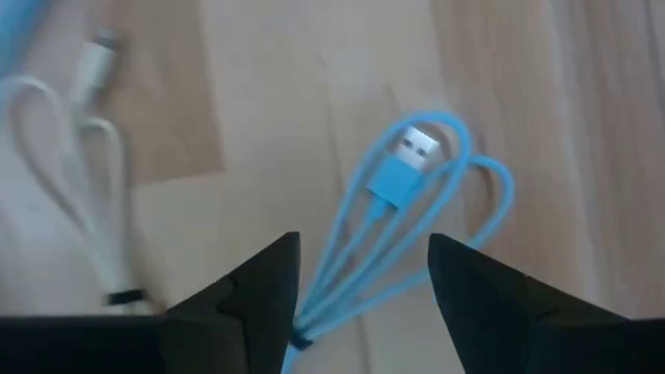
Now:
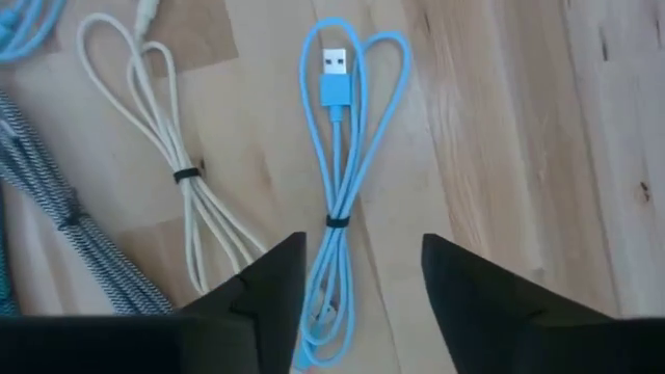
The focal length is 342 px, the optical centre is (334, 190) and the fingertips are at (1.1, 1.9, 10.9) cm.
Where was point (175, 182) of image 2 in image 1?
[105, 302]
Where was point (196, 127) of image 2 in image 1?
[149, 251]
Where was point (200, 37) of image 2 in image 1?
[171, 142]
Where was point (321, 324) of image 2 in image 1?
out of view
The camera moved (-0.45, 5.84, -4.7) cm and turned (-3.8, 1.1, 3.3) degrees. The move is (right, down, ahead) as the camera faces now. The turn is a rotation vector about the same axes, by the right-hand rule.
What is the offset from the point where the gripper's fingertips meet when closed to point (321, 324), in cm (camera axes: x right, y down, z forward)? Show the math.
In image 1: out of view, so can't triangulate
Depth by eye ≈ 18.4 cm
Right of the camera = (x - centre x) × depth / focal length = (321 - 334) × 18.4 / 342 = -0.7 cm
Down from the camera = (y - centre y) × depth / focal length = (324 - 190) × 18.4 / 342 = 7.2 cm
From the fingertips = (right, down, depth) - fingertips = (-0.7, 7.2, 18.4) - (1.1, 1.9, 10.9) = (-1.8, 5.3, 7.5) cm
Would the fingertips close on that exact spot? no
